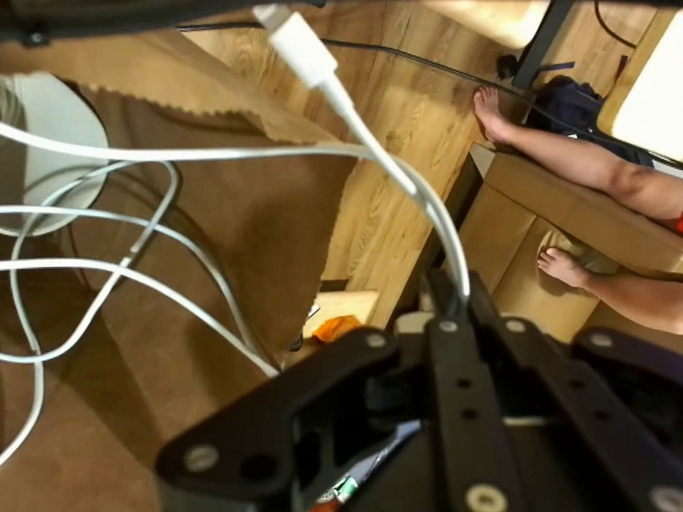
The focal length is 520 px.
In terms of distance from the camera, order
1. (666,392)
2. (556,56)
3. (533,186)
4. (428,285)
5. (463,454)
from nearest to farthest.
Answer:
(463,454) → (666,392) → (428,285) → (533,186) → (556,56)

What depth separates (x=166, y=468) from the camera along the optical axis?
0.08 m

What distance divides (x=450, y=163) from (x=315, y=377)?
61.14 inches

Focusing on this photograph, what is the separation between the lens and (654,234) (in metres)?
1.26

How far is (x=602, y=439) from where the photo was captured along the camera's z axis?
0.08m

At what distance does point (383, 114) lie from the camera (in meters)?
1.32

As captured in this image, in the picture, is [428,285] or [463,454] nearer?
[463,454]

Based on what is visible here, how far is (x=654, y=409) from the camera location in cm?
10.7

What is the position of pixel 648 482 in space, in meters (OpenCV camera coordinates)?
(0.042, 0.031, 0.070)

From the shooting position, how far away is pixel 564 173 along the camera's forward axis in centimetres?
146.5

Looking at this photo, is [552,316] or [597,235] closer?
[597,235]

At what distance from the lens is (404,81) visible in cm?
129.8

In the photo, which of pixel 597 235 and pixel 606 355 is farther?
pixel 597 235

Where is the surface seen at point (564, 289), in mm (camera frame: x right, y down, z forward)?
(626, 95, 1441)

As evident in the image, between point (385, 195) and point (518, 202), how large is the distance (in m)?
0.38

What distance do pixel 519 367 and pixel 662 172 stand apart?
151.8 cm

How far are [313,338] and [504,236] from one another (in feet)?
2.06

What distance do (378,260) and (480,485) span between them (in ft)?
5.22

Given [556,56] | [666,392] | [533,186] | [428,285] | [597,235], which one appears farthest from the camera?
[556,56]

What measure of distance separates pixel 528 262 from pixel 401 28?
0.72 metres

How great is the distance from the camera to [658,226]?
1.31 meters

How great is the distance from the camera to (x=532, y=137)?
1497 mm

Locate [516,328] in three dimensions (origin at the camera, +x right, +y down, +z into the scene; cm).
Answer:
(4.3, 1.8, 12.8)
